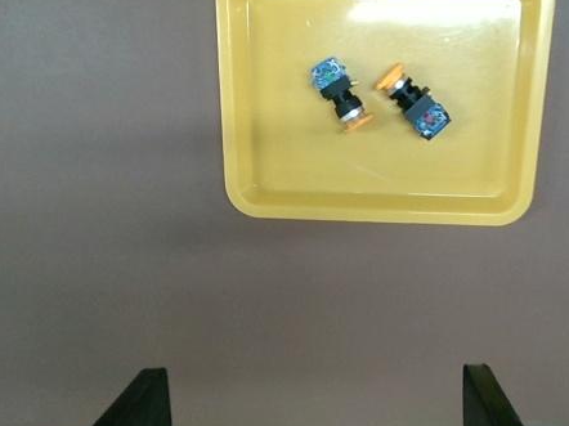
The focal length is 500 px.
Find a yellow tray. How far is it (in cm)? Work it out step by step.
Position in the image: (228, 89)
Edges: (221, 92), (545, 95)
Span in pixels = √((545 - 221)² + (95 - 92)²) = 324 px
Real span ≈ 33.2 cm
Distance = focal length · real span / span in pixels = 500 · 33.2 / 324 = 51.2 cm
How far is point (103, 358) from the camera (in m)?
0.660
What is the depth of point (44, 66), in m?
0.557
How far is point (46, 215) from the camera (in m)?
0.609
